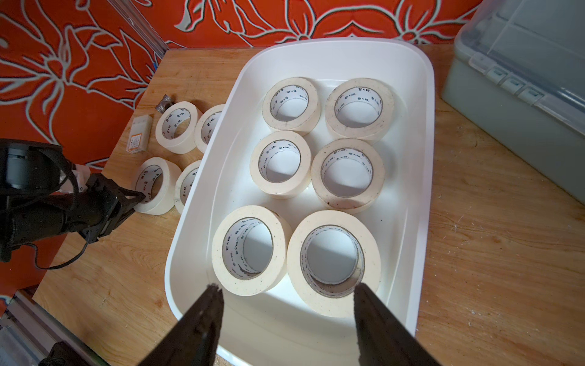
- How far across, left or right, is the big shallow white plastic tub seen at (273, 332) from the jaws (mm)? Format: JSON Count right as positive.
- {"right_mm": -21}
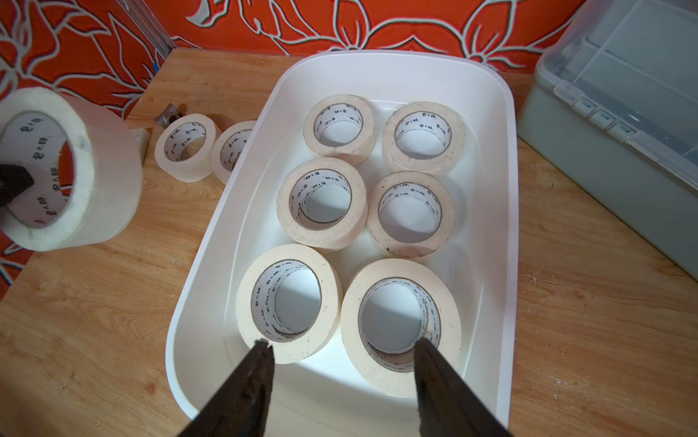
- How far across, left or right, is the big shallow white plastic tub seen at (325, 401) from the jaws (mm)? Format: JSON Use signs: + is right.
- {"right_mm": -20}
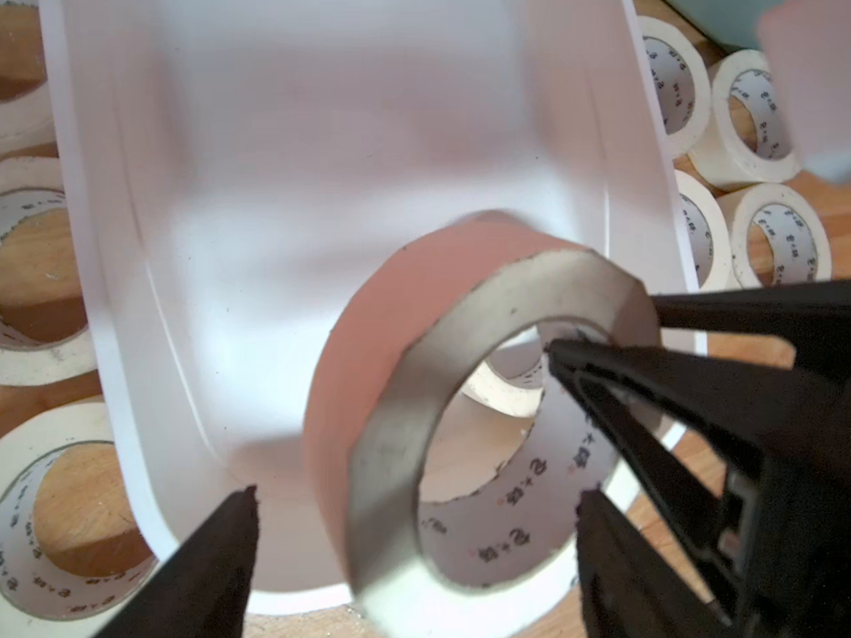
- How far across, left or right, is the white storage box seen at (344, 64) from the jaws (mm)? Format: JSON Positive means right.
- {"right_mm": -47}
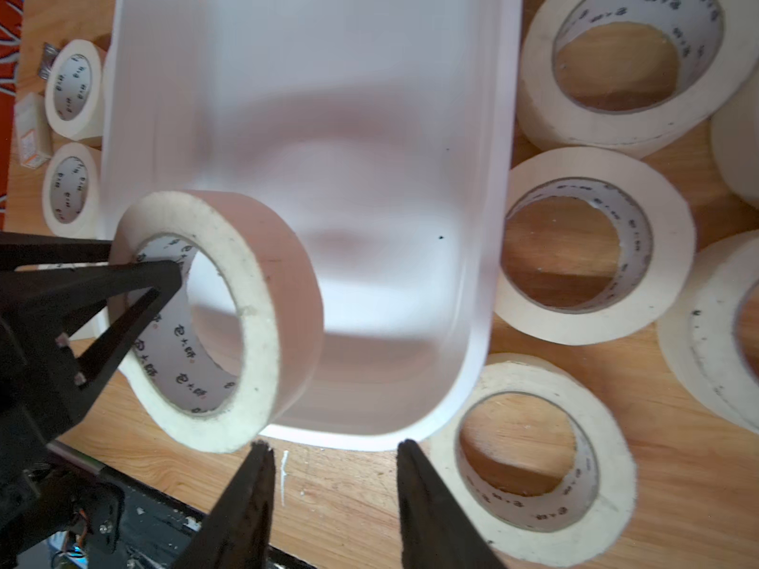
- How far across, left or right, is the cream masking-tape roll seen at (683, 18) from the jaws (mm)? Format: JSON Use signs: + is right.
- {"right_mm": 216}
